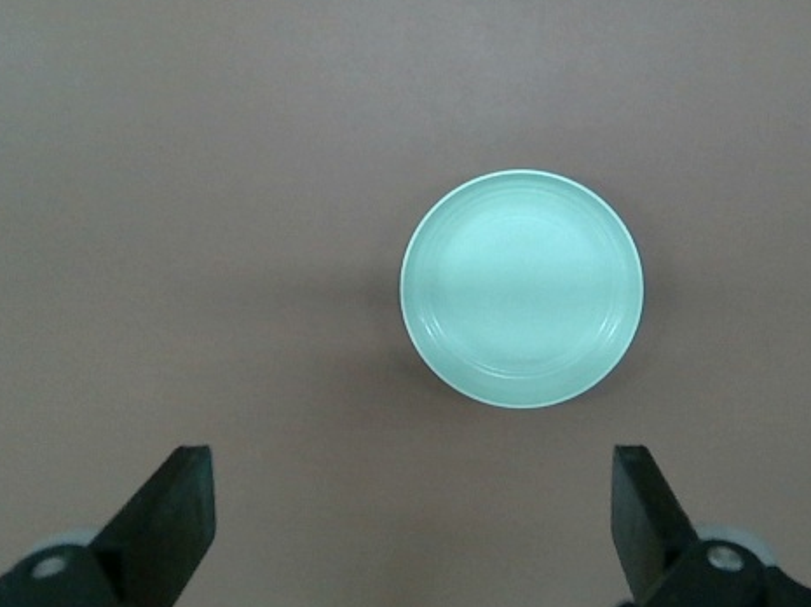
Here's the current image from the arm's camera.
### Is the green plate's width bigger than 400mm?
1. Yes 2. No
2. No

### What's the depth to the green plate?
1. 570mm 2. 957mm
1. 570mm

